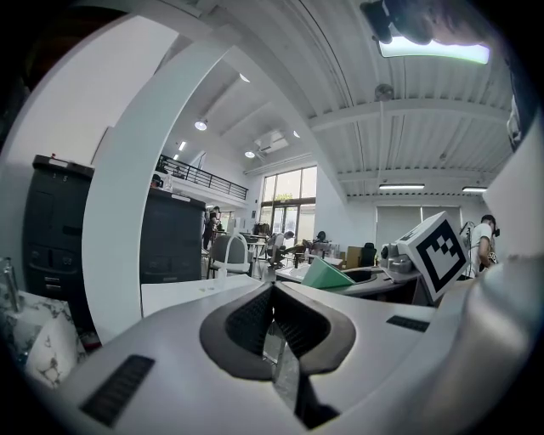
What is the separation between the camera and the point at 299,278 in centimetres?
113.1

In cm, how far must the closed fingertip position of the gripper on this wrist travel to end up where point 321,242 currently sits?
474.9

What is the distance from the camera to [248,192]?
25.013 ft

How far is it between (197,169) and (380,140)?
664.8cm

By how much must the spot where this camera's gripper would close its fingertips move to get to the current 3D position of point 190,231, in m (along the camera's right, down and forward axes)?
(-0.596, 0.041, 0.740)

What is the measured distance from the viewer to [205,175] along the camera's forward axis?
5744 mm

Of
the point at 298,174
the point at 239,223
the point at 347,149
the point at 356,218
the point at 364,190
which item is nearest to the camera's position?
the point at 347,149

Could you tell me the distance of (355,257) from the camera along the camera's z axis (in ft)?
12.619

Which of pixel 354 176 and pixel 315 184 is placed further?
pixel 315 184

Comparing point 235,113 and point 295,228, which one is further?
point 295,228

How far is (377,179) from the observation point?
2520mm

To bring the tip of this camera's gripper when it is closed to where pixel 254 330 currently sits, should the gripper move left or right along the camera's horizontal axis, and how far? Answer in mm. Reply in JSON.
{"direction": "left", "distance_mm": 20}

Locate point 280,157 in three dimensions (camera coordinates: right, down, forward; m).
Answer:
(0.432, -2.962, 5.848)

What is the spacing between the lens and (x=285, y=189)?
629.1 centimetres

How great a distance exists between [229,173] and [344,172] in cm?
569.1

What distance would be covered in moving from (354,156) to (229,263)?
2964 millimetres

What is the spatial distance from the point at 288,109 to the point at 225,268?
180.1 cm

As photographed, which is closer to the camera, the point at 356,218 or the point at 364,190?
the point at 364,190

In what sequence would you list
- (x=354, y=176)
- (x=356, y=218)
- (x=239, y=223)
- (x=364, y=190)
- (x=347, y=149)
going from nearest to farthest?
(x=347, y=149)
(x=354, y=176)
(x=364, y=190)
(x=356, y=218)
(x=239, y=223)

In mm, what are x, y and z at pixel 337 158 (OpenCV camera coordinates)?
(1428, -1309, 2454)

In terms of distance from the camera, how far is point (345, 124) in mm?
1536

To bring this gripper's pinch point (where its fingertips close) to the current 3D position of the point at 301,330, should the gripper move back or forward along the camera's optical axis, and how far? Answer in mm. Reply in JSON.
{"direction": "back", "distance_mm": 42}

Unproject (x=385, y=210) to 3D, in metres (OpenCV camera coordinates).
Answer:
(4.119, -0.303, 3.719)

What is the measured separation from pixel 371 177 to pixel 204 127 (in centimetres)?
612.3

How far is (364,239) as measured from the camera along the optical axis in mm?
3935

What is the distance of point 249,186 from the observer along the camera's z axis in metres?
7.661

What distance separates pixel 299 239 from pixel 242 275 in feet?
15.767
